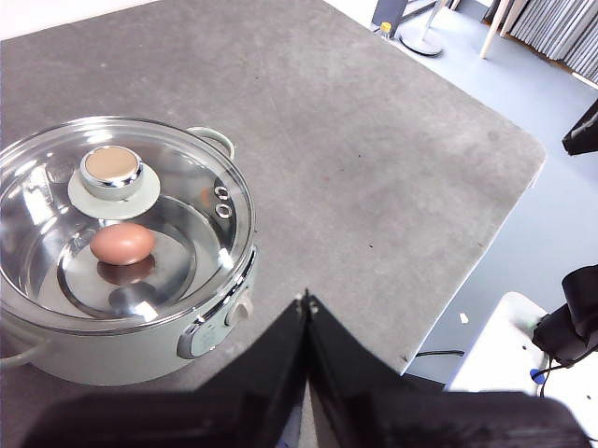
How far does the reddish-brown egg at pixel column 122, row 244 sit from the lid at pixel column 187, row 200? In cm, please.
10 cm
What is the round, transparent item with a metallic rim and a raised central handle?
It is the glass lid of a cooking pot.
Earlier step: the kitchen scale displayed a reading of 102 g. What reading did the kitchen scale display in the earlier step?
102 g
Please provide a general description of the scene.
A round cooking vessel with a transparent lid stands on a mottled grey table, and a reddish-brown, egg-shaped object is visible in the area of its lid. Dark gripper parts appear at the lower edge of the view. Beyond the table, a pale floor and parts of other equipment can be seen.
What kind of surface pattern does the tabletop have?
Mottled grey, resembling concrete
